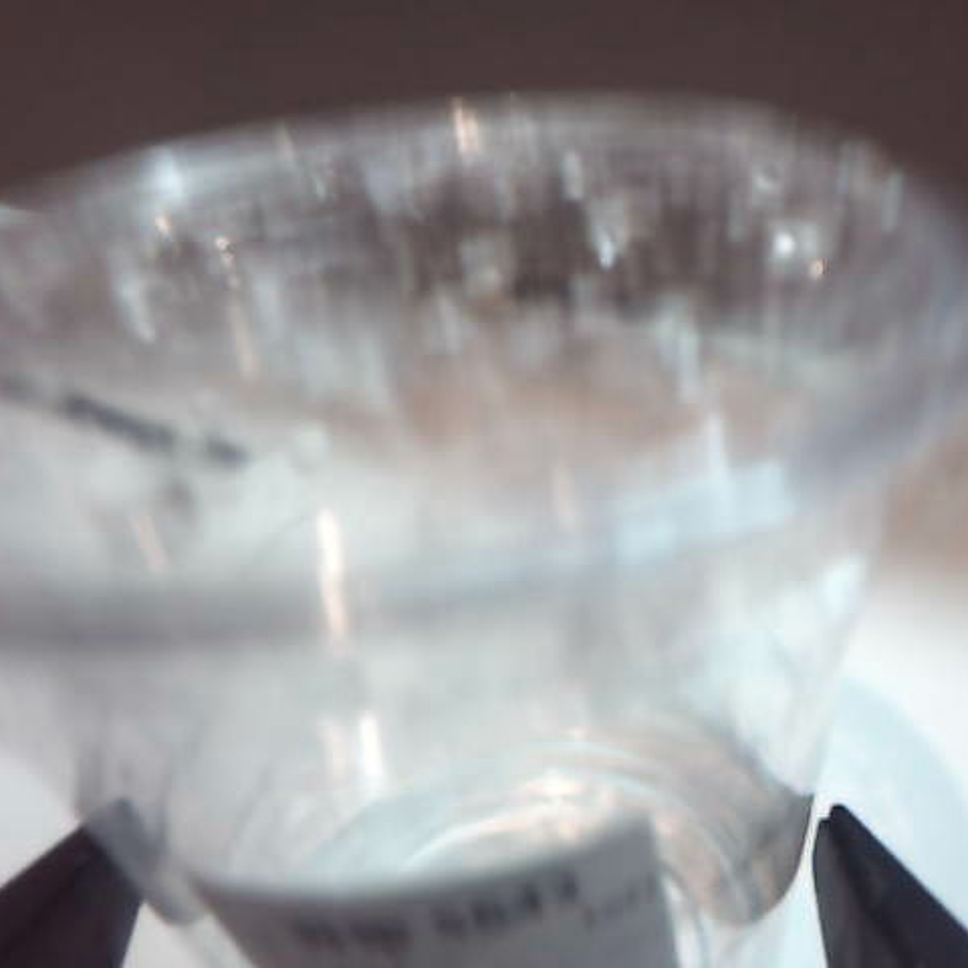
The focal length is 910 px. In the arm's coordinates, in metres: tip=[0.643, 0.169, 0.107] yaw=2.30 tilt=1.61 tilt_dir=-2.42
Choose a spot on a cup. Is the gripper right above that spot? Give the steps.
Cup: pixel (478, 503)
Going straight down, the gripper lands: below the picture
Error right in the picture ≈ -0.024 m
Error up in the picture ≈ 0.162 m
Picture right, in the arm's axes = (cos(yaw), sin(yaw)) = (cos(2.30), sin(2.30)) = (-0.666, 0.746)
Picture up, in the arm's axes = (-sin(yaw), cos(yaw)) = (-0.746, -0.666)
Move = error right * picture right + error up * picture up = -0.024 * (-0.666, 0.746) + 0.162 * (-0.746, -0.666) = (-0.105, -0.126) m
Goal = tip + move = (0.643, 0.169) + (-0.105, -0.126) = (0.538, 0.043) m
Distance to move = sqrt((-0.105)^2 + (-0.126)^2) = 0.164 m
Lined up (within 0.02 m)? 0.164 >= 0.02, so no
